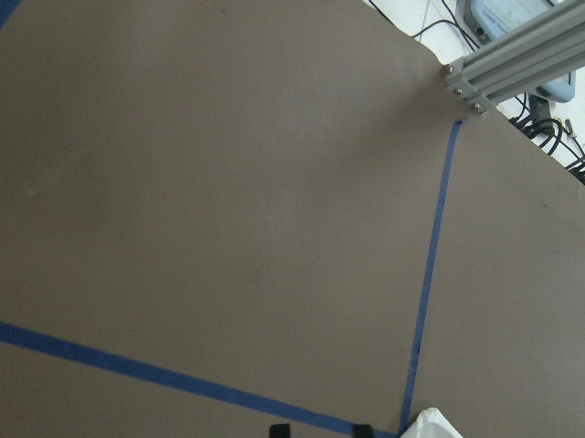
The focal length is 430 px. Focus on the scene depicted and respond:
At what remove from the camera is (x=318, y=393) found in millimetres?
329

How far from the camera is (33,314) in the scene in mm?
243

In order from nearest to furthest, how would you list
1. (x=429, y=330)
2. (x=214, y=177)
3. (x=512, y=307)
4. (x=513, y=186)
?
1. (x=214, y=177)
2. (x=429, y=330)
3. (x=512, y=307)
4. (x=513, y=186)

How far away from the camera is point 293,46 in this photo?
38.1 cm

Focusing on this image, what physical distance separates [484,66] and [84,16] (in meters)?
0.374

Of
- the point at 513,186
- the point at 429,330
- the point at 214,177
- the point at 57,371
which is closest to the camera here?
the point at 57,371

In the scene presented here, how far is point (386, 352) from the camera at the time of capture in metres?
0.371

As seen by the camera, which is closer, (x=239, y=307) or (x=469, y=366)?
(x=239, y=307)

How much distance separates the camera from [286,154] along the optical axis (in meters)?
0.356

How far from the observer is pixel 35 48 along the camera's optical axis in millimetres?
269

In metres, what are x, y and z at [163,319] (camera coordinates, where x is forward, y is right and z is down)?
(0.280, -0.086, 0.065)

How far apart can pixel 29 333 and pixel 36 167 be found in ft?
0.323

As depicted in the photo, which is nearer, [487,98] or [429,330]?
[429,330]

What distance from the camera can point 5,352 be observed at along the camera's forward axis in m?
0.233

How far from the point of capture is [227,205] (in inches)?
12.58

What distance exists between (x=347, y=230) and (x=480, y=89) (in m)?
0.240

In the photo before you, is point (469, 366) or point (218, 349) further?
point (469, 366)

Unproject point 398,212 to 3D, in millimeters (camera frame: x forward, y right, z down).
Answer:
(411, 102, -9)

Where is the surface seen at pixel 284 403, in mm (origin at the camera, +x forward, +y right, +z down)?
(313, -6, 134)

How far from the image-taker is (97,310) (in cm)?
26.1

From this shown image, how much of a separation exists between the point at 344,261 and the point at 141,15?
0.248m

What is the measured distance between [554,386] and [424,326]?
8.72 inches

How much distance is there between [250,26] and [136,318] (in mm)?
253
